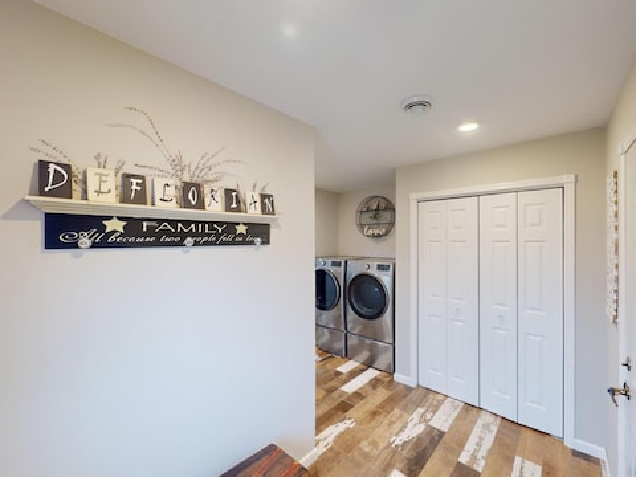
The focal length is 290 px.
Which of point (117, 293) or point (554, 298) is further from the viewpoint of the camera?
point (554, 298)

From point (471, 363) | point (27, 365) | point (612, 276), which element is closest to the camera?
point (27, 365)

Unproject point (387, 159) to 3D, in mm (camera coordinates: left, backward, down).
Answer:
(-669, -2691, -745)

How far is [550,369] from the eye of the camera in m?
2.10

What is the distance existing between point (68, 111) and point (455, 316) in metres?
2.88

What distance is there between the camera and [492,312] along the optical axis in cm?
237

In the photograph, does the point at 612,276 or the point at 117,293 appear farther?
the point at 612,276

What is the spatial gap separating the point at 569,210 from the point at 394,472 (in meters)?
2.17

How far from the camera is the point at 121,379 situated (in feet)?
3.92

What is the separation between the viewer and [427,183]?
2.73 meters

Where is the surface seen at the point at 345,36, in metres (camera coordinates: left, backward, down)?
(-0.11, -1.12, -0.78)

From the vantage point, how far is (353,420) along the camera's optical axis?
2.37m

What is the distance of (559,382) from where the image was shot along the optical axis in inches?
80.8

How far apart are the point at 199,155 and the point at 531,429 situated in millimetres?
3019

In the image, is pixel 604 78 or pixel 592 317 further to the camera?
pixel 592 317

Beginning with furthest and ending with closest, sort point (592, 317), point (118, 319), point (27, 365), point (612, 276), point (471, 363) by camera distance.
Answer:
point (471, 363)
point (592, 317)
point (612, 276)
point (118, 319)
point (27, 365)

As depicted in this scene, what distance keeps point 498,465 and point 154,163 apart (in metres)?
2.68

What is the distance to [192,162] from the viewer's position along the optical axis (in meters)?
1.40

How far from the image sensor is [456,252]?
8.42ft

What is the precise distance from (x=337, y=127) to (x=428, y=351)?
88.7 inches

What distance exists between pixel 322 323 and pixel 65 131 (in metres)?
3.28

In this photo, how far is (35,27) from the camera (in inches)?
40.4

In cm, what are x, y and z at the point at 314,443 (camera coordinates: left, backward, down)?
(1, -201, 142)
